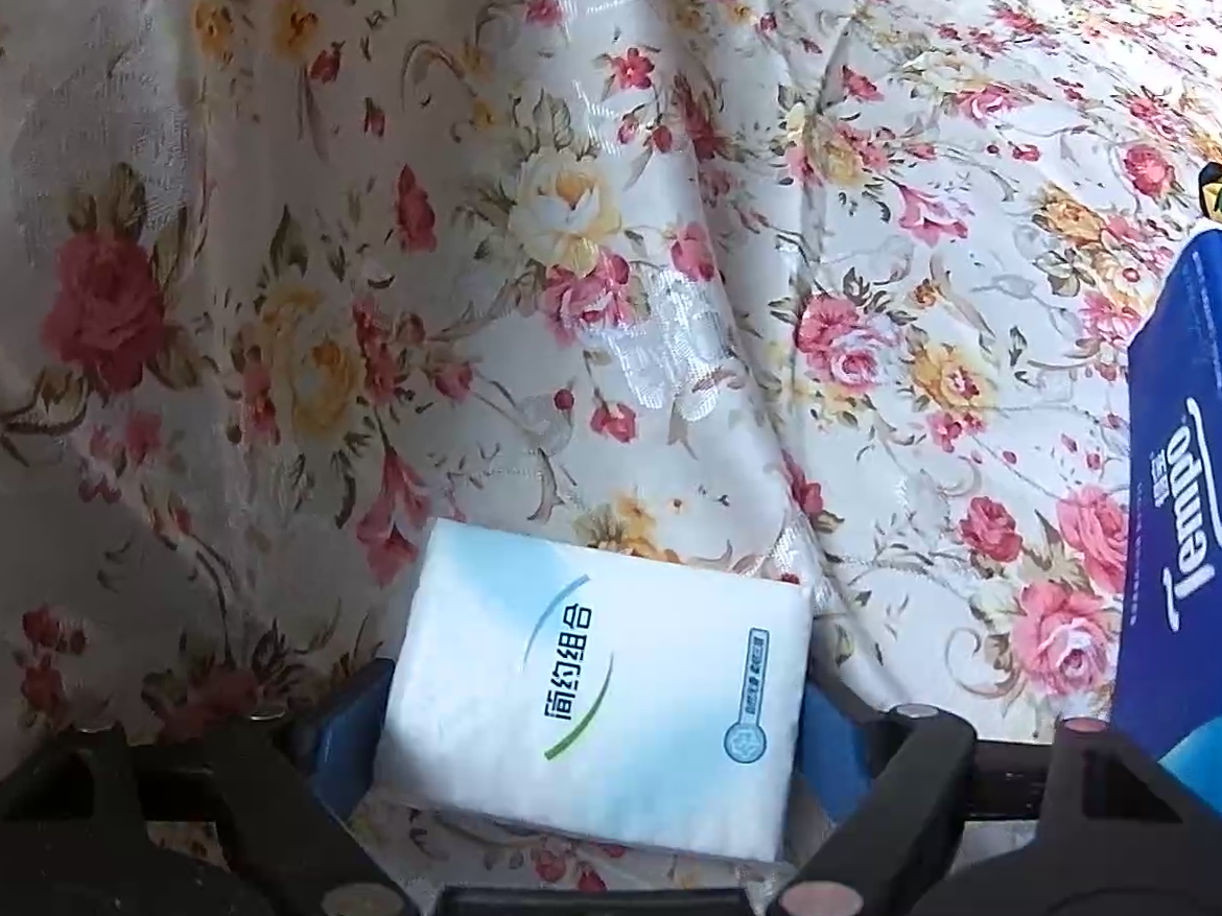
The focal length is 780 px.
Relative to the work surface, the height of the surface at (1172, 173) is 0 mm.
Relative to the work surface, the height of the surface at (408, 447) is 22 mm.
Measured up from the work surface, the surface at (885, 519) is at 0 mm.
